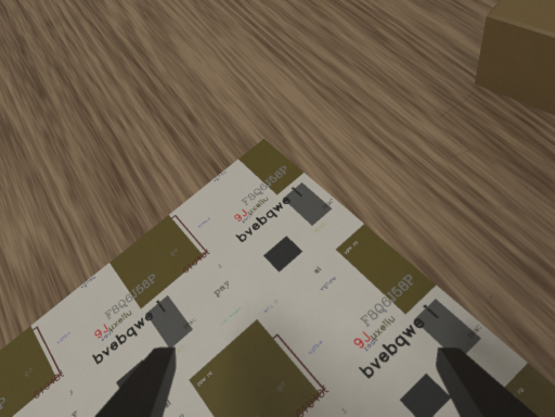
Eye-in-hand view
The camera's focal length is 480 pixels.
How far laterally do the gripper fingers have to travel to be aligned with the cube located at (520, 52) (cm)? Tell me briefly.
7.9 cm right, roughly.

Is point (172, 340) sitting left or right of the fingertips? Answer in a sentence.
I'd say left.

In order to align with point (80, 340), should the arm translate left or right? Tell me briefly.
Easy: left.

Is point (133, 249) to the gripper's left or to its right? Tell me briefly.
Left, that's it.

